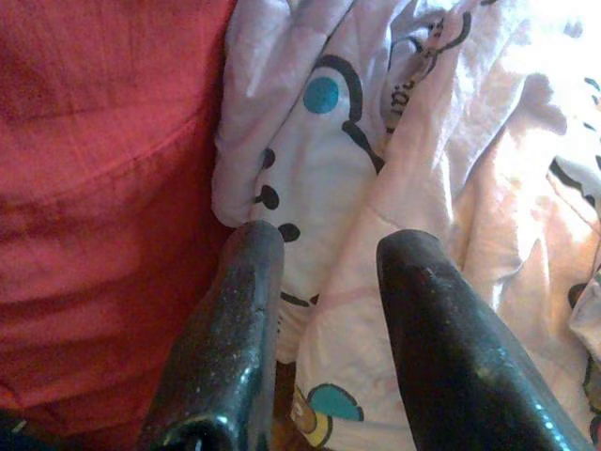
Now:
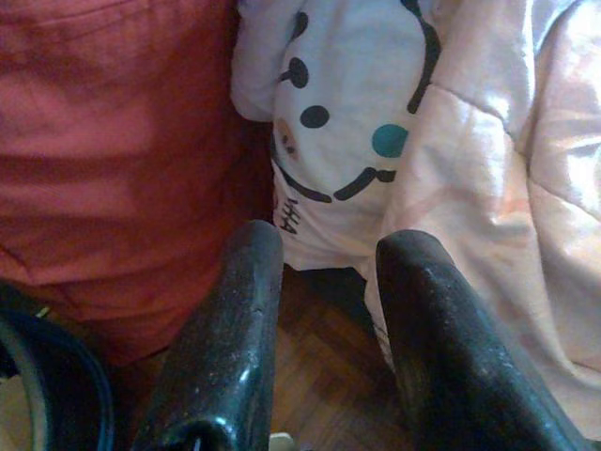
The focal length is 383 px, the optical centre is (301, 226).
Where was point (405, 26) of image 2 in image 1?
[356, 160]
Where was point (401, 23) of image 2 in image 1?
[354, 158]
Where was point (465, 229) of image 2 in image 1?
hidden
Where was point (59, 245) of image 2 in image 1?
[47, 368]
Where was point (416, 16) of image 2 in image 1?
[366, 151]
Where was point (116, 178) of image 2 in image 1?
[105, 300]
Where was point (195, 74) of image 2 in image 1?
[177, 202]
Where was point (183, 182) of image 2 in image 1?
[168, 291]
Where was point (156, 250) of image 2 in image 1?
[143, 357]
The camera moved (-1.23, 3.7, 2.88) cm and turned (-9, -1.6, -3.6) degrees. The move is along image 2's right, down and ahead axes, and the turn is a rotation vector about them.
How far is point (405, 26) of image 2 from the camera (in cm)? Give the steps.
Match in image 1: (356, 160)
Lens distortion: small
Corrected for the turn = (356, 160) rotated by (9, 1.6, 3.6) degrees = (376, 100)
Parallax in y = 100 - 26 = 74 px
Pixels from centre = 100 - 226 = -126 px
Depth = (focal length · move down - pixels from centre · move ahead) / parallax = (383 · 3.7 - (-126) · 2.88) / 74 = (1417.1 - (-362.88)) / 74 = 1779.98 / 74 = 24.1 cm
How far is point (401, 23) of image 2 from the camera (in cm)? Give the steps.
Match in image 1: (354, 158)
Lens distortion: small
Corrected for the turn = (354, 158) rotated by (9, 1.6, 3.6) degrees = (374, 97)
Parallax in y = 97 - 23 = 74 px
Pixels from centre = 97 - 226 = -129 px
Depth = (focal length · move down - pixels from centre · move ahead) / parallax = (383 · 3.7 - (-129) · 2.88) / 74 = (1417.1 - (-371.52)) / 74 = 1788.62 / 74 = 24.2 cm
